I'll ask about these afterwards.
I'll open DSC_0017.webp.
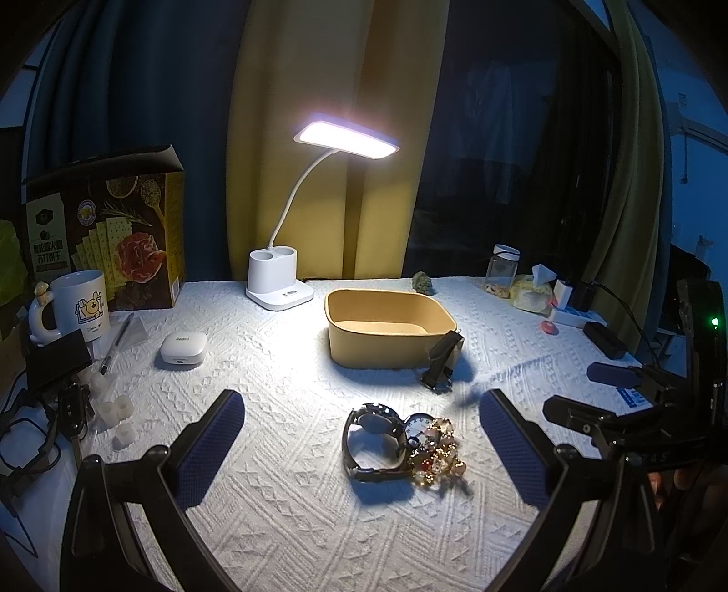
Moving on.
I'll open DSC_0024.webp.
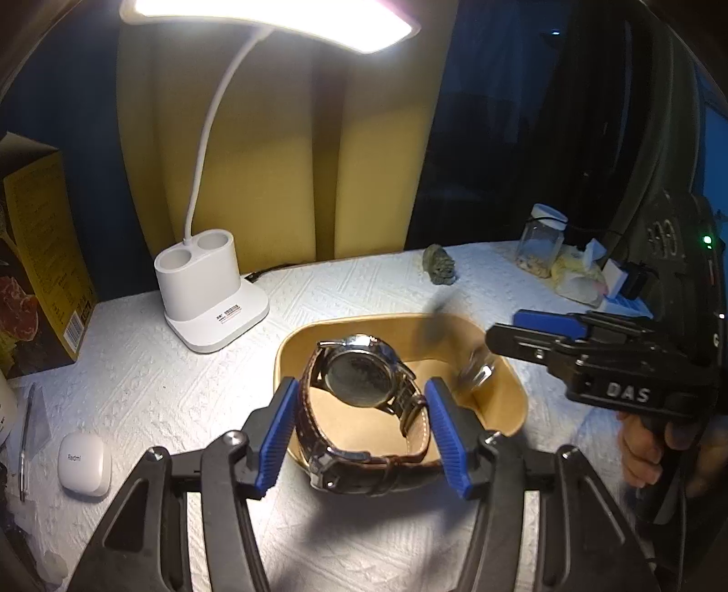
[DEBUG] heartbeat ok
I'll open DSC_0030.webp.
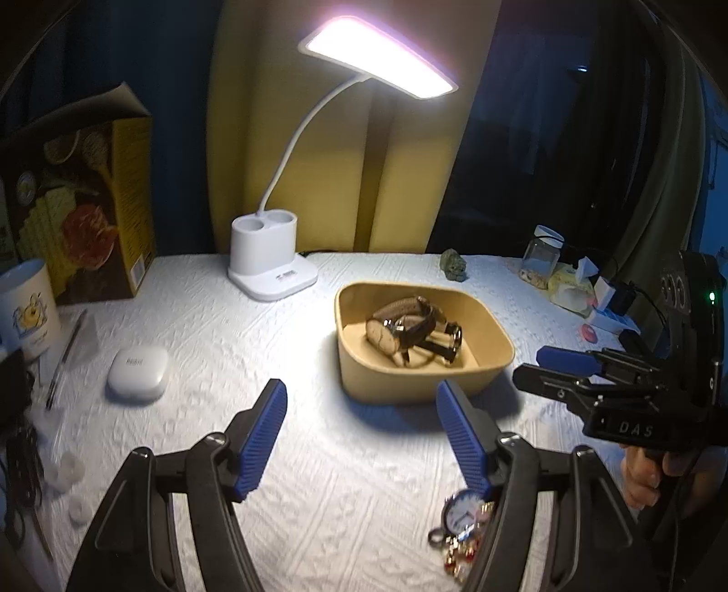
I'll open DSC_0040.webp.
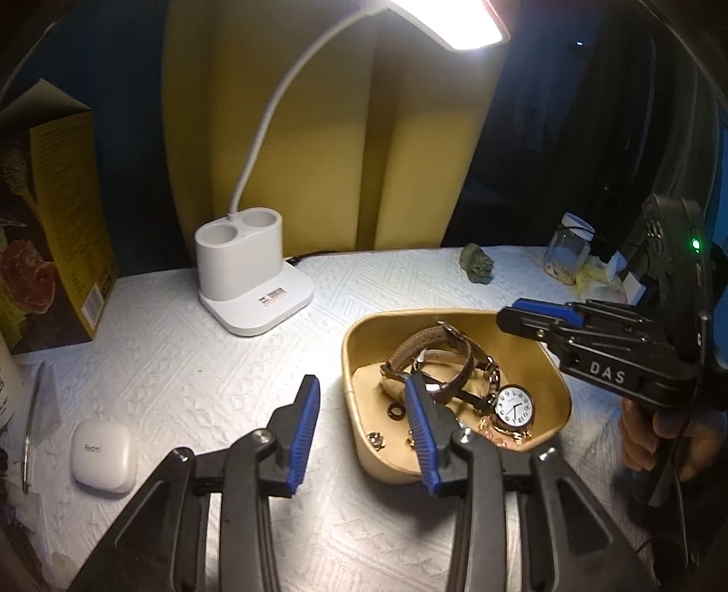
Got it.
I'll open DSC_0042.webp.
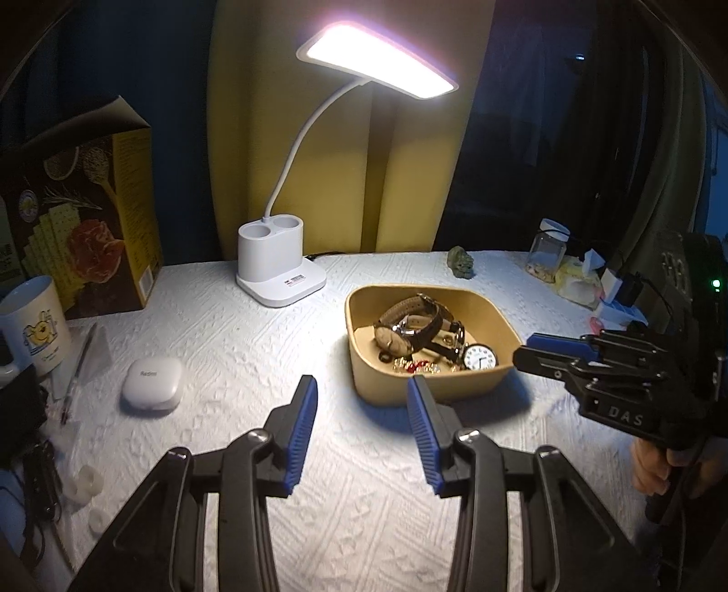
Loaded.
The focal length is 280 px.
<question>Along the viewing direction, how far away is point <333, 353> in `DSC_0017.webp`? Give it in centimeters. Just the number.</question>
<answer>33.3</answer>
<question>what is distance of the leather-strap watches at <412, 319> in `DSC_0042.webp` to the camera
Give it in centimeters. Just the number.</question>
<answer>28.1</answer>
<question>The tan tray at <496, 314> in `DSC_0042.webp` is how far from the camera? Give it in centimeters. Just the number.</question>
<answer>27.7</answer>
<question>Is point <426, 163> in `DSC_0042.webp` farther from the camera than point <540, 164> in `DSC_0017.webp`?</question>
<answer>No.</answer>
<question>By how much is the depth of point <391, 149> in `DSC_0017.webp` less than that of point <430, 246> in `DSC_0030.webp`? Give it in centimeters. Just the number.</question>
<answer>22.9</answer>
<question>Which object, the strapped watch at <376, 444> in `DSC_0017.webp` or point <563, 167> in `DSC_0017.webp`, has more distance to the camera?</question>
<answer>point <563, 167> in `DSC_0017.webp`</answer>
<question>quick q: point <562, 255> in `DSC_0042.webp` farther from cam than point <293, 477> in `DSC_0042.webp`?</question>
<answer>Yes.</answer>
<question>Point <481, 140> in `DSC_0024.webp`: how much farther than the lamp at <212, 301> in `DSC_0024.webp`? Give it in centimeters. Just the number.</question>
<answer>38.7</answer>
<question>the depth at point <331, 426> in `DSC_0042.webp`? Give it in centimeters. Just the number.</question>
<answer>21.2</answer>
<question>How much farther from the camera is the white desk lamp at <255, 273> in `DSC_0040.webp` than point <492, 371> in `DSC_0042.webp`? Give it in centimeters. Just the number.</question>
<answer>4.8</answer>
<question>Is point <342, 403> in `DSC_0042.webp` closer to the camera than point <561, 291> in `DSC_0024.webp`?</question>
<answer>Yes.</answer>
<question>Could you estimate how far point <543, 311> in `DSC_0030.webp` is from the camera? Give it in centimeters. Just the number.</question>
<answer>41.6</answer>
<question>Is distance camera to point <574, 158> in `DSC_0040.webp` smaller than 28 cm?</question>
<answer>No.</answer>
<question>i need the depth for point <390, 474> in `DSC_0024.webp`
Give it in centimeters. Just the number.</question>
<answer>9.1</answer>
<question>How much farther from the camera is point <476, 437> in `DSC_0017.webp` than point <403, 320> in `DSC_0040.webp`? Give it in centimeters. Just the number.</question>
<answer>4.8</answer>
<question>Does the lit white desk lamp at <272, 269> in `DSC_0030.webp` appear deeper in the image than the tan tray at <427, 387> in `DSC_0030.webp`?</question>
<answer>Yes.</answer>
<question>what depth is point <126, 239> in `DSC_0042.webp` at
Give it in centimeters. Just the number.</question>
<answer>21.9</answer>
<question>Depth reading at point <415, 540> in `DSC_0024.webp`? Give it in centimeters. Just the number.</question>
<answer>13.6</answer>
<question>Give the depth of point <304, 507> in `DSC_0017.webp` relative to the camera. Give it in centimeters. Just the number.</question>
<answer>17.2</answer>
